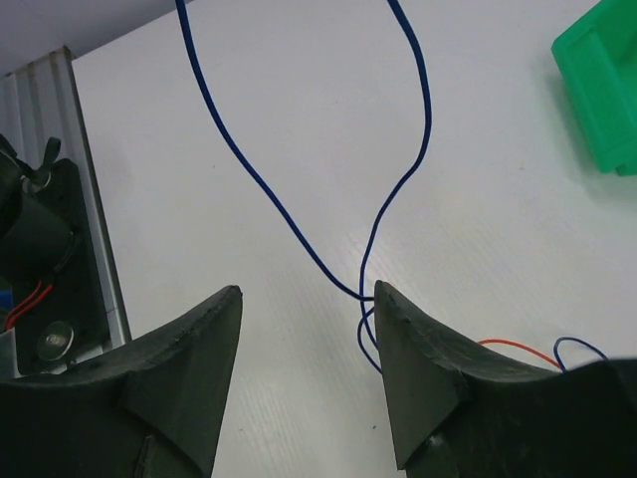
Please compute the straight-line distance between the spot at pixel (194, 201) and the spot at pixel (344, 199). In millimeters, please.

131 mm

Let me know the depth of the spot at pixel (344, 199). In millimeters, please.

311 mm

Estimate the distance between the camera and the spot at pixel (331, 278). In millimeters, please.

283 mm

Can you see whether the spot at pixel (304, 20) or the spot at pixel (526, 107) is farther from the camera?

the spot at pixel (304, 20)

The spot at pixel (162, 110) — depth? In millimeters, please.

399 mm

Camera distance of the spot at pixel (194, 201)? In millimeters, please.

339 mm

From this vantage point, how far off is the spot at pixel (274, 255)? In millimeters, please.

302 mm

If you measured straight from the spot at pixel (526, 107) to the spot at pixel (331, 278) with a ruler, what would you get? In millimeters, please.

210 mm

